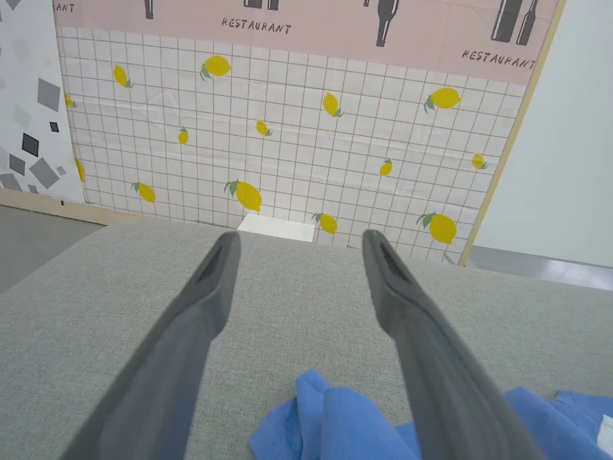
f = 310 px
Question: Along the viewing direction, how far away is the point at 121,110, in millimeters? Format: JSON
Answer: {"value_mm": 864}

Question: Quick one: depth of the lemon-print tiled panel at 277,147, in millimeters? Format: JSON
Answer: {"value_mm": 879}

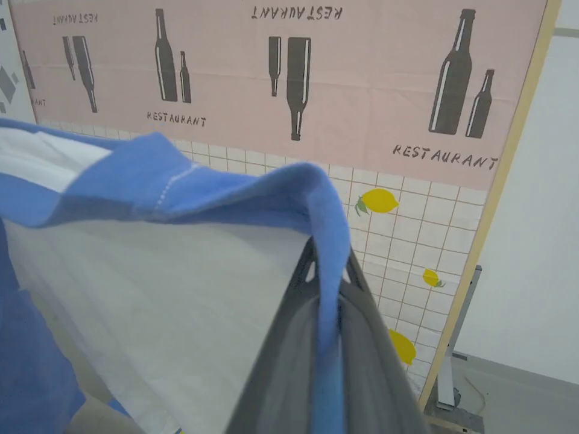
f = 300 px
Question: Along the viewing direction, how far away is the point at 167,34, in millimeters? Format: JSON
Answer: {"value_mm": 647}

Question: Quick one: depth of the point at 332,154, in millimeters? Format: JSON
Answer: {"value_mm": 590}

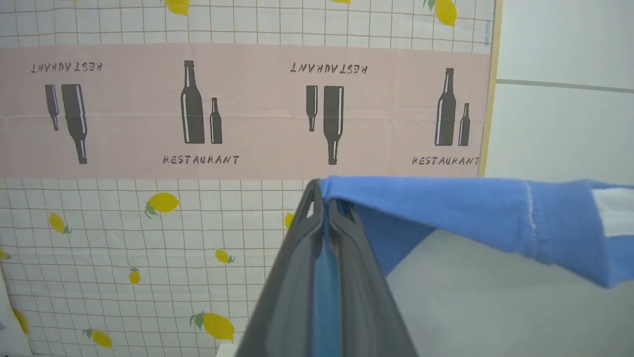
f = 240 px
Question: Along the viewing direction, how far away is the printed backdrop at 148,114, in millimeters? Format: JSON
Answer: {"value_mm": 535}

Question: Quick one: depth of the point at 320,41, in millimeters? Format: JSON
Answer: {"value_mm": 534}

